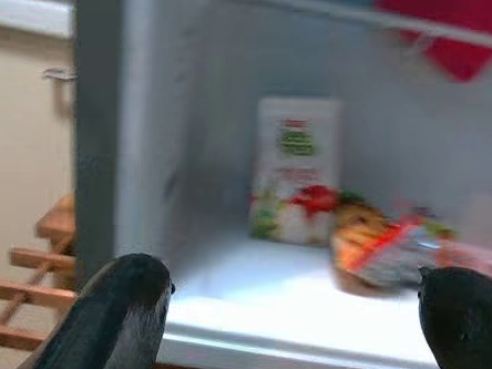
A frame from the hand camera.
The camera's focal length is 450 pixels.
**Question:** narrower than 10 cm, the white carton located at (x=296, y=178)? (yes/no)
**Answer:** Yes

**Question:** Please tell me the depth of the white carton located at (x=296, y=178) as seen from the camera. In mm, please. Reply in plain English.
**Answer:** Measured from the camera, the white carton located at (x=296, y=178) is 358 mm away.

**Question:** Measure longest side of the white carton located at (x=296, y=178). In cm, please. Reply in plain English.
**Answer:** The longest side of the white carton located at (x=296, y=178) is approximately 11.5 cm.

